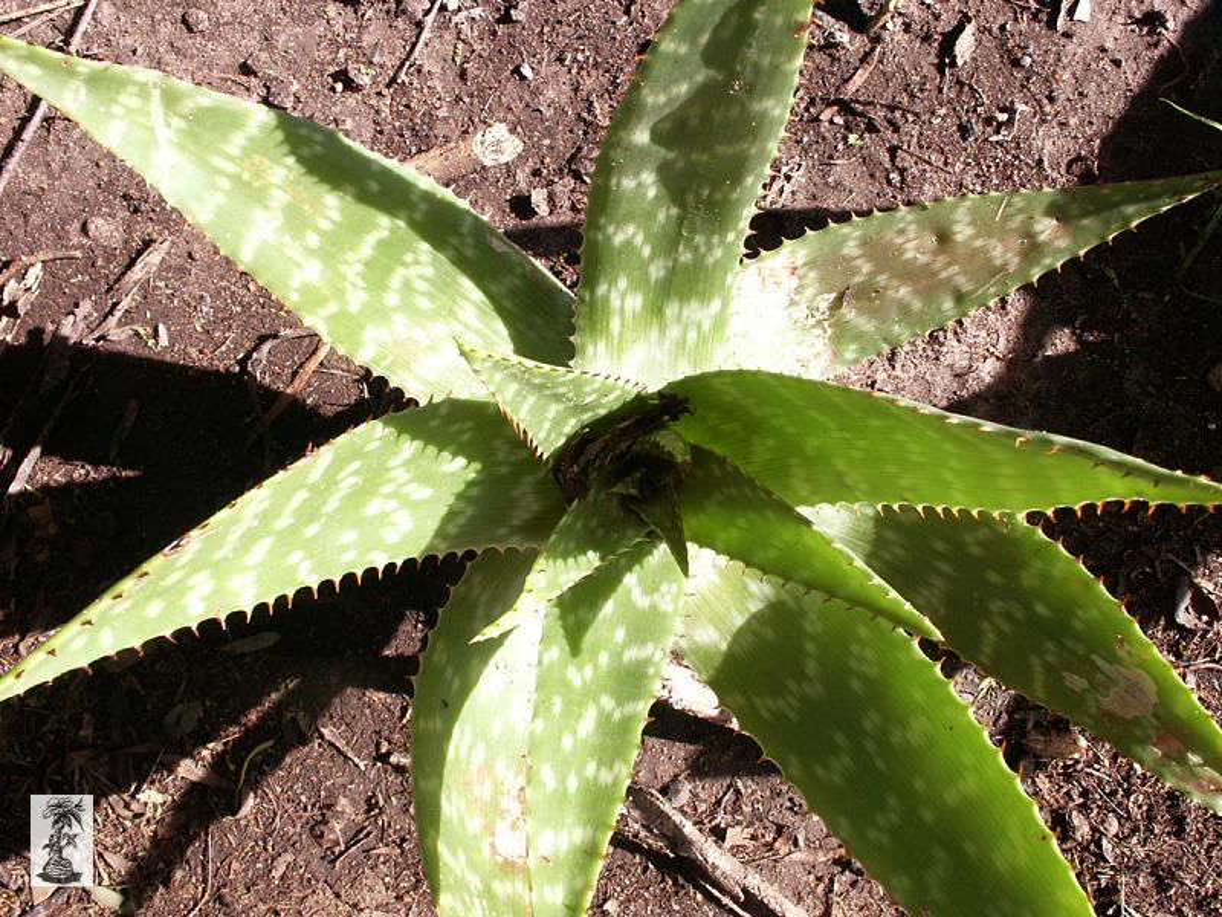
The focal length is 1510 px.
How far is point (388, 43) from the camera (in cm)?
91.8
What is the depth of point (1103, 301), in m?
0.918
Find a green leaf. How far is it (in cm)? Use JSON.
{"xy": [781, 540], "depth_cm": 62.7}
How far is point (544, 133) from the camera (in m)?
0.918
